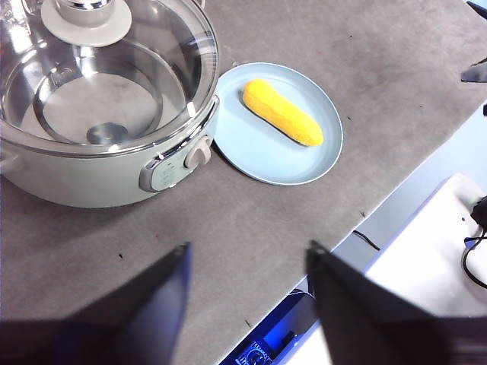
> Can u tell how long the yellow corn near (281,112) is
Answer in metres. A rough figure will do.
My estimate is 0.14 m.
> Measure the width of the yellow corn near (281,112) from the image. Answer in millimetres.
It's about 40 mm across.
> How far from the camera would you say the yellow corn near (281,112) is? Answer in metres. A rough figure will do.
Its depth is about 0.48 m.
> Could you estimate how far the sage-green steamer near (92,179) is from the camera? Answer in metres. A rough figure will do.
0.32 m or so.
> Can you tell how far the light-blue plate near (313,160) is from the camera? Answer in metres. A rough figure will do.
The light-blue plate near (313,160) sits about 0.49 m away.
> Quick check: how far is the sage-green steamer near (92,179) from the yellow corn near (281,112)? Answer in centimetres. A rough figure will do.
Roughly 27 cm.
